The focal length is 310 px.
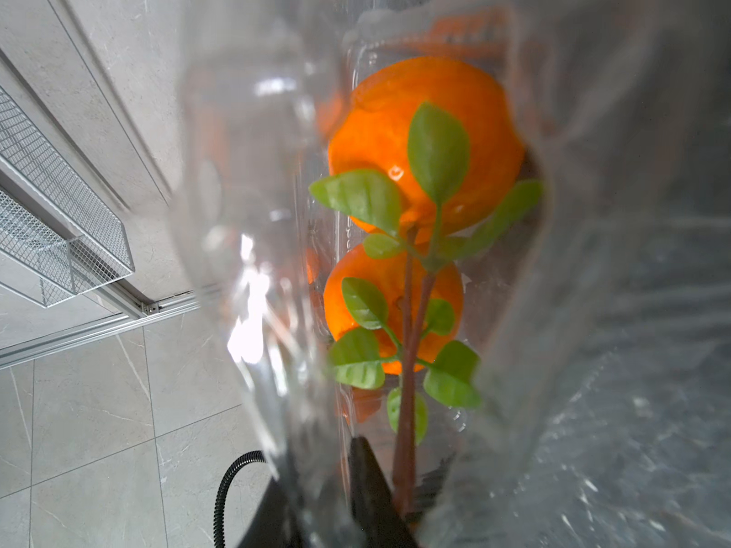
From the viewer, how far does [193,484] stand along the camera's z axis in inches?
25.02

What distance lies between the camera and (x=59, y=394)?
64.7 centimetres

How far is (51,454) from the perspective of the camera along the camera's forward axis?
0.602m

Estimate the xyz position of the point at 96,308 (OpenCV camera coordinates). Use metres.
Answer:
(-0.638, 0.077, 0.658)

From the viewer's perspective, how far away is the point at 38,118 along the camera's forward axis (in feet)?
1.047

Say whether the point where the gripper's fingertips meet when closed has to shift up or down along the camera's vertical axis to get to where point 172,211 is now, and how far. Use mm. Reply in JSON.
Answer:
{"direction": "up", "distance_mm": 152}

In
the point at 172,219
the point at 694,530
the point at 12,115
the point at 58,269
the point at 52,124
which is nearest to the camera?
the point at 694,530

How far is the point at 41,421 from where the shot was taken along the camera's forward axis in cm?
62.1

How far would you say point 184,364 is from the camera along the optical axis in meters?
0.726

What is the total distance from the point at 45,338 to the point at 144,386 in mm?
267

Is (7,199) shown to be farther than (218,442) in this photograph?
No

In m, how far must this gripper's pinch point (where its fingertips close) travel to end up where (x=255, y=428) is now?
0.719

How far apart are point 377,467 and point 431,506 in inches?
2.59

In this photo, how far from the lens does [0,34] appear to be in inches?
9.88

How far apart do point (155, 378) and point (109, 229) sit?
0.419 m

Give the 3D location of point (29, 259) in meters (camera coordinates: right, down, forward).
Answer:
(-0.504, -0.021, 0.406)

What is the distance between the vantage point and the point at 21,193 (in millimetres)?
359

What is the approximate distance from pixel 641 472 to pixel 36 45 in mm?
522

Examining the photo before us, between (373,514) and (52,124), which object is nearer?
(373,514)

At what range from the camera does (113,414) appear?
25.79 inches

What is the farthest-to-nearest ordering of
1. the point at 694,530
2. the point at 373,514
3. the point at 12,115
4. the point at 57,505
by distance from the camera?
the point at 57,505
the point at 12,115
the point at 694,530
the point at 373,514

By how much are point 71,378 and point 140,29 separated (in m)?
0.768

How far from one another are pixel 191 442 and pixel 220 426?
2.75 inches

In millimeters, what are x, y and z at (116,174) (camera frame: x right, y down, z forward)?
(-370, -138, 417)

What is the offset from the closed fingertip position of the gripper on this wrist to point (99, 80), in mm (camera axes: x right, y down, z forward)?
(-292, -256, 221)

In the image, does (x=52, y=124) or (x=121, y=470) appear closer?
(x=52, y=124)

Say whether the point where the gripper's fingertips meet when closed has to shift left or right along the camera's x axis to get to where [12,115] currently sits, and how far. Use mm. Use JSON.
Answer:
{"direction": "left", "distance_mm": 386}
